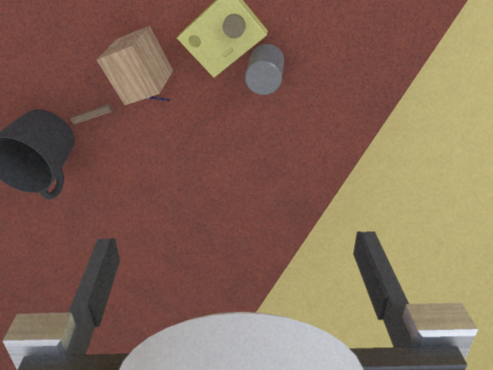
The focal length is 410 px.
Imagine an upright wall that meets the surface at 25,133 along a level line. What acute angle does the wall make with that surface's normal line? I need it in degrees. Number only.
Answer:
87
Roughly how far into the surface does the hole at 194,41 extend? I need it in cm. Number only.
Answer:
0.7
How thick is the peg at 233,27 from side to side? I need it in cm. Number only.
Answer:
2.2
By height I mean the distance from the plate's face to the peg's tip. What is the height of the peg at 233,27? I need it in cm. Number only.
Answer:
0.7
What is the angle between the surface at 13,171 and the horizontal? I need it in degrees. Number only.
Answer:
86
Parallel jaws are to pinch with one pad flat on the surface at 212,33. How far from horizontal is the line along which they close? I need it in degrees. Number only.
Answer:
90
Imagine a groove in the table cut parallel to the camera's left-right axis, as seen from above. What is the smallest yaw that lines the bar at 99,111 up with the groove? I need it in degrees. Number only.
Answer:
22
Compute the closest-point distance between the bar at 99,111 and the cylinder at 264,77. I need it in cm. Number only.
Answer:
18.4
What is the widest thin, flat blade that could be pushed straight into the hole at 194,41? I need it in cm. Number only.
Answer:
1.3
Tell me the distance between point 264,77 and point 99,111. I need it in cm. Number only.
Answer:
22.3
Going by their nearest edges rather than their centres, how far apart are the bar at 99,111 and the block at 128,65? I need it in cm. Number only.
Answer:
5.6
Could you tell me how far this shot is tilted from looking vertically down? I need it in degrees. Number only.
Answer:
41
